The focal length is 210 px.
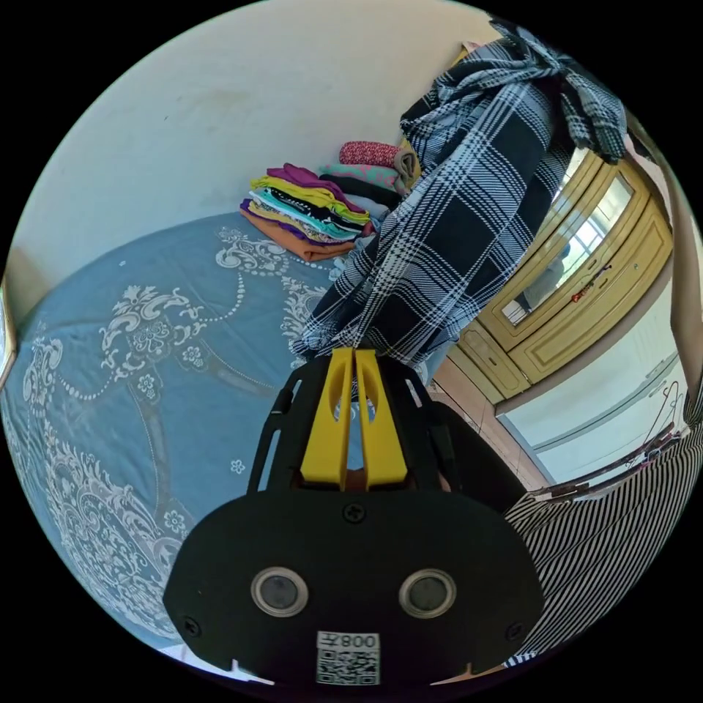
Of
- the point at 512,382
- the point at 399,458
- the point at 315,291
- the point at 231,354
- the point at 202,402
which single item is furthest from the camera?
the point at 512,382

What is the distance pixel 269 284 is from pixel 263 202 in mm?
362

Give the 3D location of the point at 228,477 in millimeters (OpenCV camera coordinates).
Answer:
(-204, 193, 259)

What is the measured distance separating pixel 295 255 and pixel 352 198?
1.091ft

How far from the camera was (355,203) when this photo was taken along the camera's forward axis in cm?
66.3

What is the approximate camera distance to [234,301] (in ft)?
1.461

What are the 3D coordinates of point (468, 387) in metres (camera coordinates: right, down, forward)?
(0.930, 0.239, 1.535)

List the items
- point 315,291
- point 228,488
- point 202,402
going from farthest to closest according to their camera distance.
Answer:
point 315,291
point 202,402
point 228,488

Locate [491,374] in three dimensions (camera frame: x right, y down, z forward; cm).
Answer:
(105.9, 12.9, 139.9)

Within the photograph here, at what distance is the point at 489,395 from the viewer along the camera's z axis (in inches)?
58.90

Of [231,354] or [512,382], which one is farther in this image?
[512,382]

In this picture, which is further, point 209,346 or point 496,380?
point 496,380

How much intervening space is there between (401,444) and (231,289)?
0.555 meters

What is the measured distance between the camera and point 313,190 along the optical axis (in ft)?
1.695

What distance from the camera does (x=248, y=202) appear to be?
1.928 ft

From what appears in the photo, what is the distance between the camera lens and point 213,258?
1.589ft

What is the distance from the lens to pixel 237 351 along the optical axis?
384 millimetres

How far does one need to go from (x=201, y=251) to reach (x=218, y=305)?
25.6 centimetres

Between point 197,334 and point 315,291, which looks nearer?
point 197,334

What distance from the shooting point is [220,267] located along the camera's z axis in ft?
1.568

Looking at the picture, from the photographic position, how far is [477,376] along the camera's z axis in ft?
4.866

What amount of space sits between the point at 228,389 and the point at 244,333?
13.5 cm

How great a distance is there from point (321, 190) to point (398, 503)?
743 millimetres
